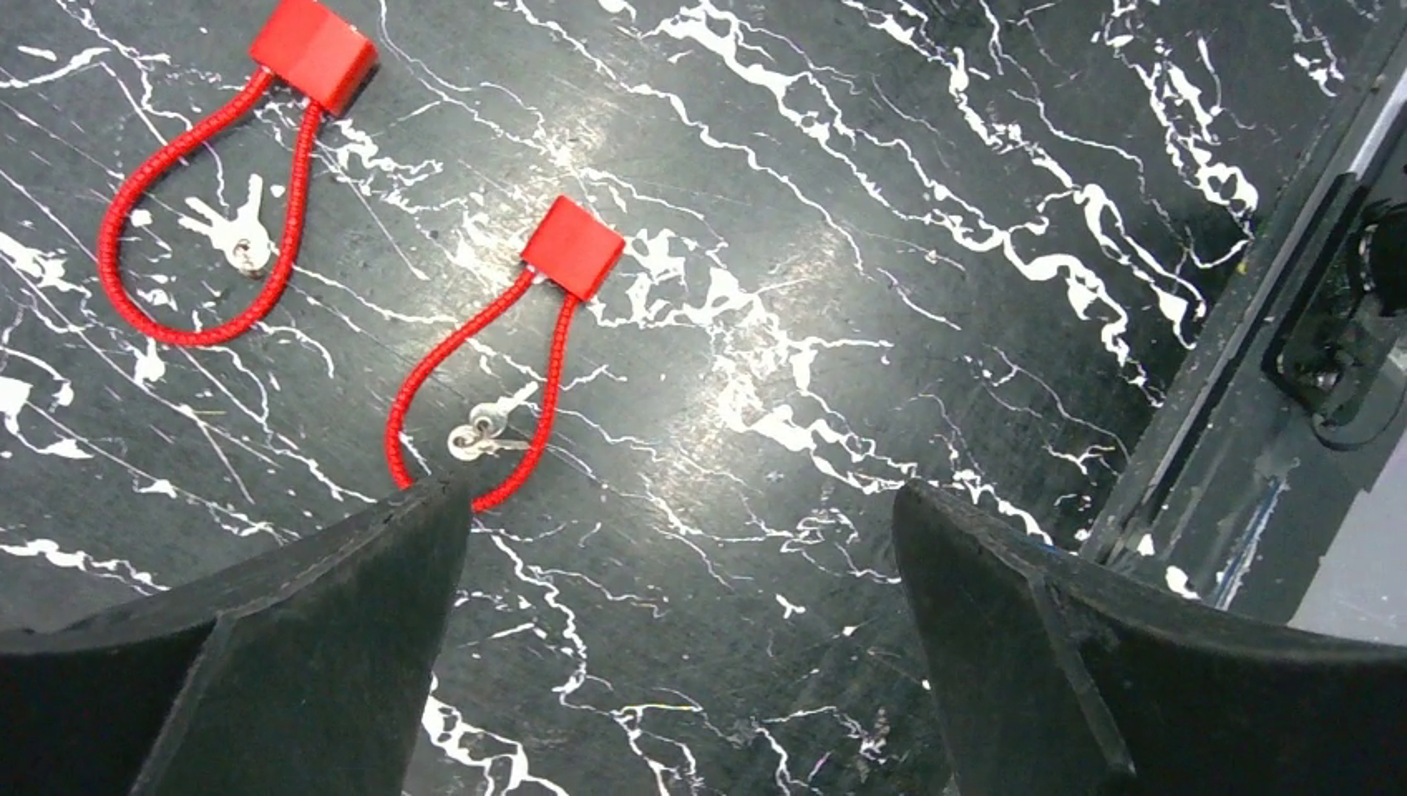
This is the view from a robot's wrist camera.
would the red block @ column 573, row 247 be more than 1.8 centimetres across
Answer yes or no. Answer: Yes
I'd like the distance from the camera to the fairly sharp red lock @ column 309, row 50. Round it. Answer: Approx. 26 centimetres
